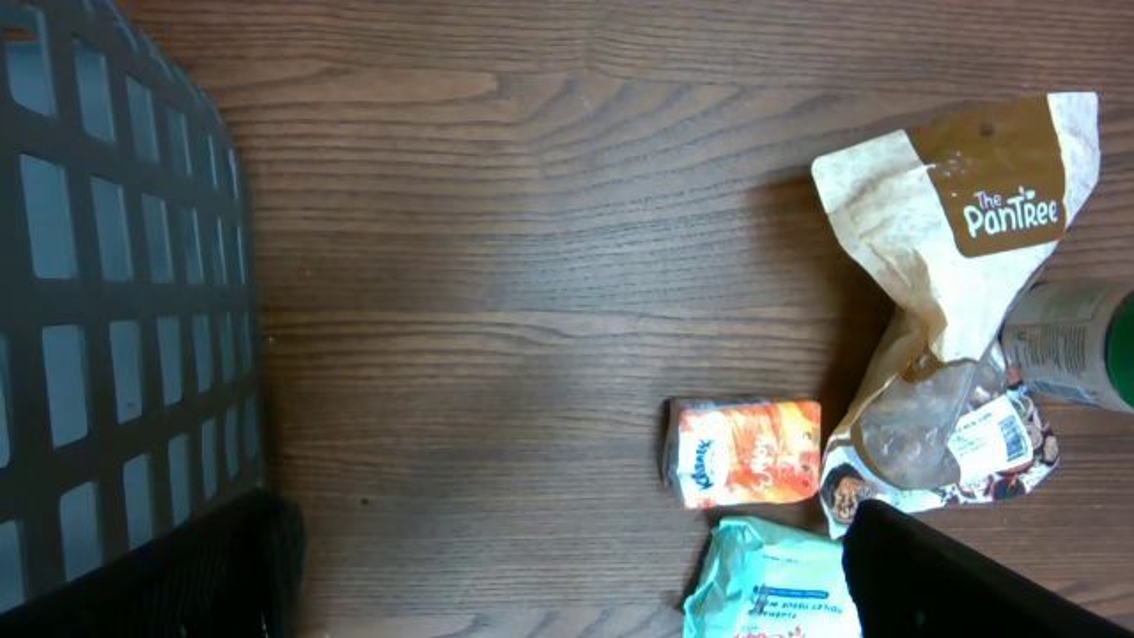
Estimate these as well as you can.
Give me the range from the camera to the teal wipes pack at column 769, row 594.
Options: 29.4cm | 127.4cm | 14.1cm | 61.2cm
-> 29.4cm
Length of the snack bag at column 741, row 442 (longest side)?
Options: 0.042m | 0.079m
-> 0.079m
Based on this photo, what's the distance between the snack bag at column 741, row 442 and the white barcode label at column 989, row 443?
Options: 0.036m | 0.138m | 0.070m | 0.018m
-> 0.138m
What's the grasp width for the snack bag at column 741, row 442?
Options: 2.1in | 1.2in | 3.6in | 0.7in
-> 2.1in
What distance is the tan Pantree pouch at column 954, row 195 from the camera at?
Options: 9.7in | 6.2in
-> 9.7in
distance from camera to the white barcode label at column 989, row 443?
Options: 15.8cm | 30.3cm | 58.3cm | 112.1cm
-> 30.3cm
